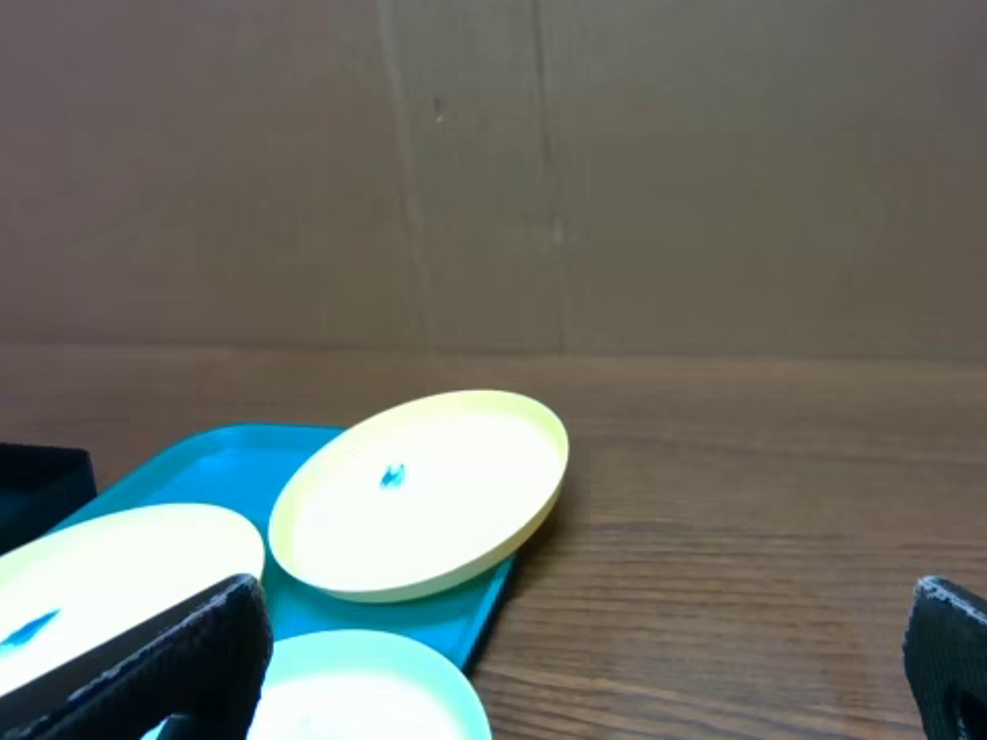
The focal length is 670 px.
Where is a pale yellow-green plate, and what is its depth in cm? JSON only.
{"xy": [422, 494], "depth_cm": 43.1}
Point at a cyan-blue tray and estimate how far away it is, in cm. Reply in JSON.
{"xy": [231, 465], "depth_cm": 50.1}
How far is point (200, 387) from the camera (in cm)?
65.3
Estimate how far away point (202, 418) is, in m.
0.590
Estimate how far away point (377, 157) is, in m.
0.631
